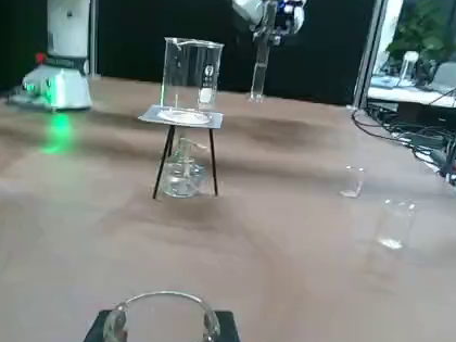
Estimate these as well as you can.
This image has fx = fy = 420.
A grasp on the cylinder at column 193, row 61 requires a jaw opening of about 83 millimetres.
From the viewpoint of this photo, the cylinder at column 193, row 61 is 620 millimetres away.
